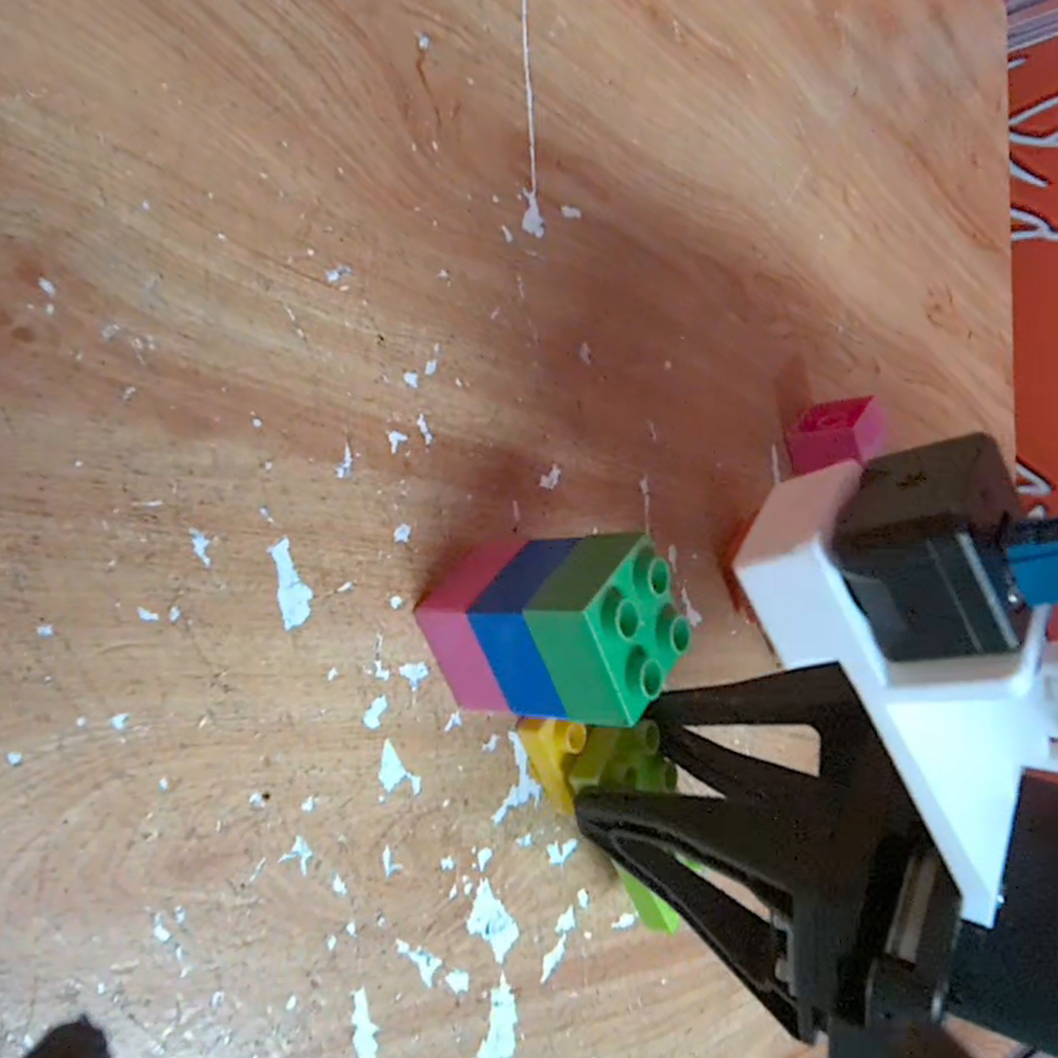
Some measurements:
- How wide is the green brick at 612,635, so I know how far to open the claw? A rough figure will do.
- Maybe 3 centimeters.
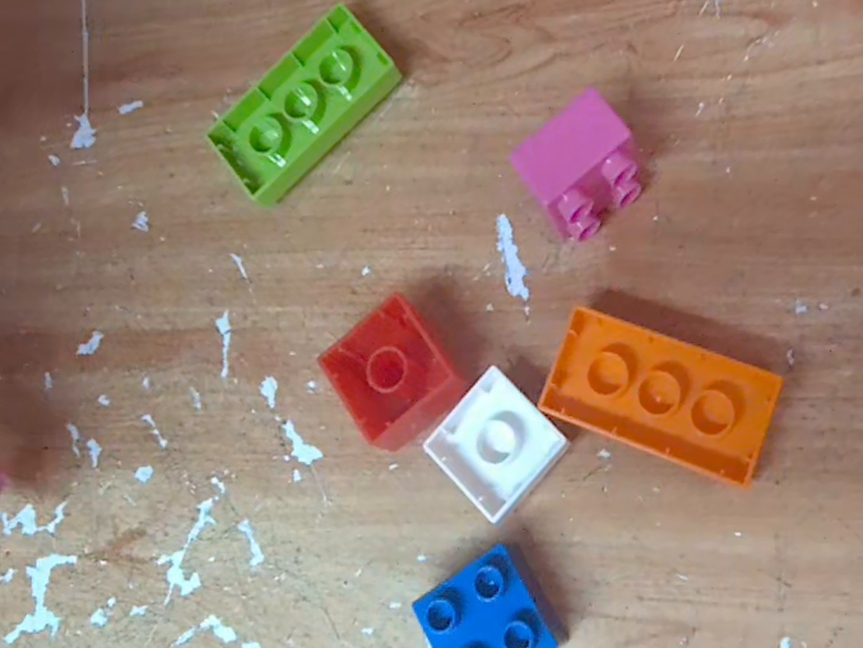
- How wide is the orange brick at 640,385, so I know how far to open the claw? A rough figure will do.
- Maybe 3 centimeters.
